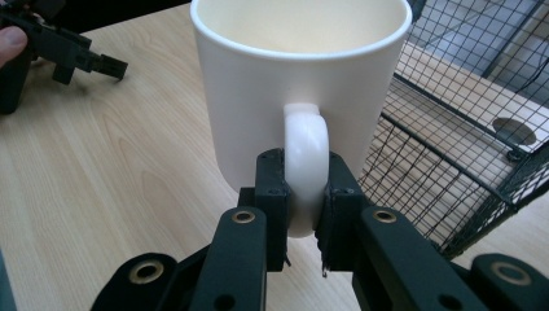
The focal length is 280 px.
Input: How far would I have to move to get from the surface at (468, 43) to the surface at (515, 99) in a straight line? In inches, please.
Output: about 58.8 in
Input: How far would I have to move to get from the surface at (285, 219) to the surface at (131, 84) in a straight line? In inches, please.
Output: about 14.9 in
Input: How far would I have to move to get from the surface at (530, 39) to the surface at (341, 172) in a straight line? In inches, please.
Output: about 70.7 in
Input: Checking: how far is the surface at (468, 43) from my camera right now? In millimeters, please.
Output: about 1565 mm
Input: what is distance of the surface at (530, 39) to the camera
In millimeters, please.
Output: about 1319 mm
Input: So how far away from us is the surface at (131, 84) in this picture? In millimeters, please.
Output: about 380 mm
